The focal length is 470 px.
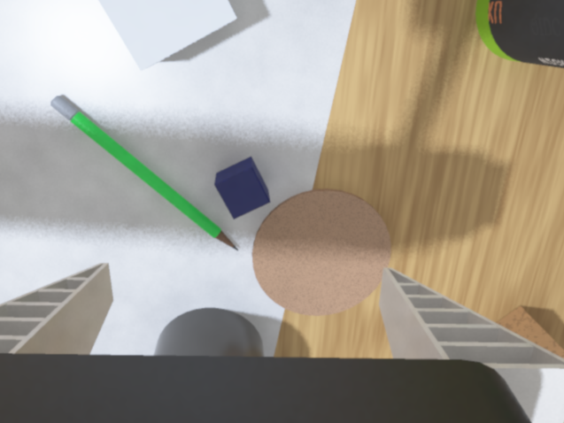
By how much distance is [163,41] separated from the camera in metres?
0.21

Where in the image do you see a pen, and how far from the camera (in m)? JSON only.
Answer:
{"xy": [138, 168], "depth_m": 0.280}

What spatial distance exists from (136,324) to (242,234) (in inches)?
3.98

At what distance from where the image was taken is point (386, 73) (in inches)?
10.98

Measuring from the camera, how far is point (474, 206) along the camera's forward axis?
0.32 m

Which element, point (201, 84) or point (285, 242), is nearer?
point (201, 84)

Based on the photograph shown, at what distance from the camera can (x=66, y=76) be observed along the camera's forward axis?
265mm

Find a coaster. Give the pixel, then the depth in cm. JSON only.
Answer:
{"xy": [320, 252], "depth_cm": 31.6}

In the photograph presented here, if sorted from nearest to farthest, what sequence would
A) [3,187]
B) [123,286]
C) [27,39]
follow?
[27,39], [3,187], [123,286]

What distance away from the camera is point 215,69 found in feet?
0.89

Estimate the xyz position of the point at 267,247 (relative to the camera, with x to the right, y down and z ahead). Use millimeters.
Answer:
(-9, 24, 311)

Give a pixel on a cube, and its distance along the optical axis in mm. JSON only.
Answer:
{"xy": [242, 188], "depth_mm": 272}

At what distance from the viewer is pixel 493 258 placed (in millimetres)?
334

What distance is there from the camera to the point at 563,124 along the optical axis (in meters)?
0.30

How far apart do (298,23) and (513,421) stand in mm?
230

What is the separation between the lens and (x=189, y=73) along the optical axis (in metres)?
0.27

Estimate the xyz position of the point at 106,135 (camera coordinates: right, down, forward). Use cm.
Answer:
(-10.2, -4.4, 27.4)

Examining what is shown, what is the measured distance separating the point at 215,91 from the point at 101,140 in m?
0.07

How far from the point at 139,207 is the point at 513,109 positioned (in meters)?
0.24
